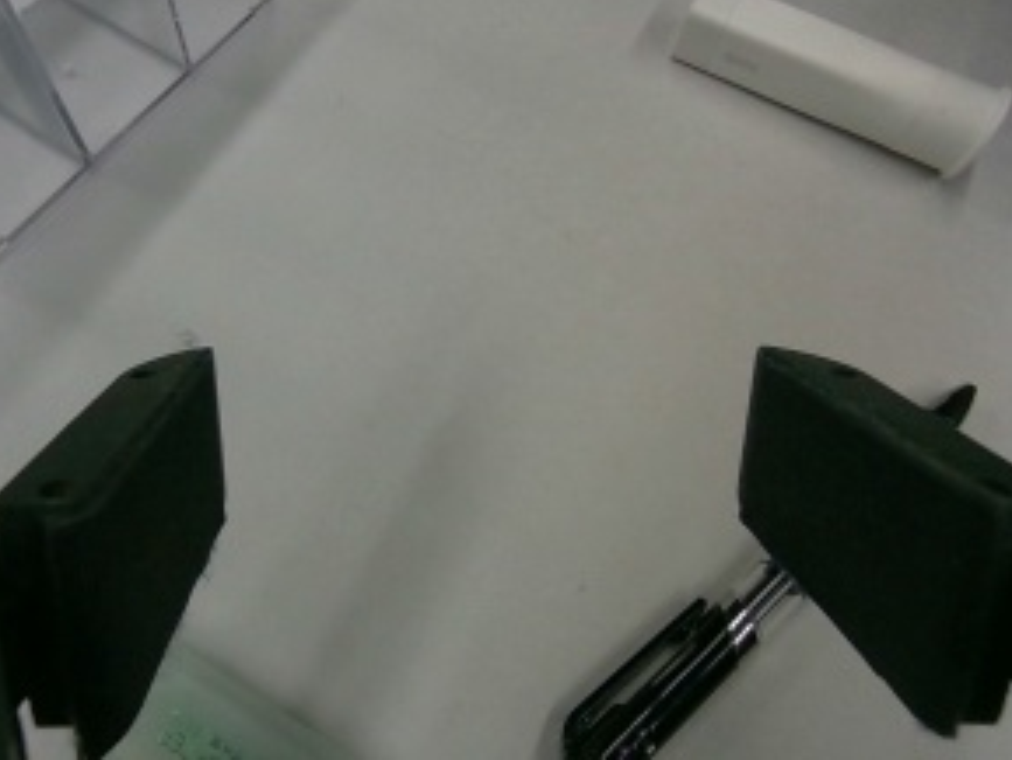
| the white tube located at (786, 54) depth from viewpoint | 21.7 centimeters |
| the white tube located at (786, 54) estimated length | 8.7 centimeters |
